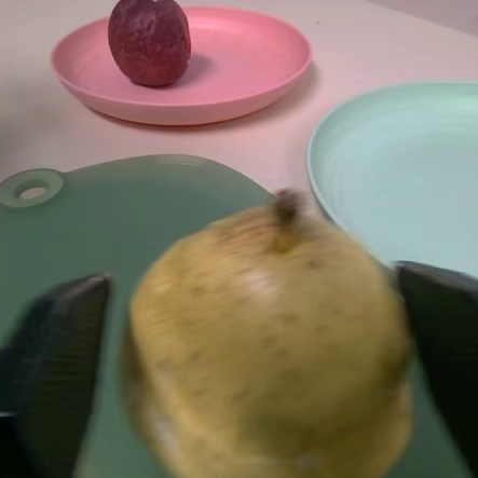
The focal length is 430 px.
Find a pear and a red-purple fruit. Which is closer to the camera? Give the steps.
Pear: pixel (267, 347), depth ≈ 7.4 cm
Red-purple fruit: pixel (149, 42), depth ≈ 28.6 cm
Depths: 7.4 < 28.6
Closer to the camera: pear
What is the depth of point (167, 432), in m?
0.084
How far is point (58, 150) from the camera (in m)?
0.262
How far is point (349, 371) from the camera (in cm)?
7.4
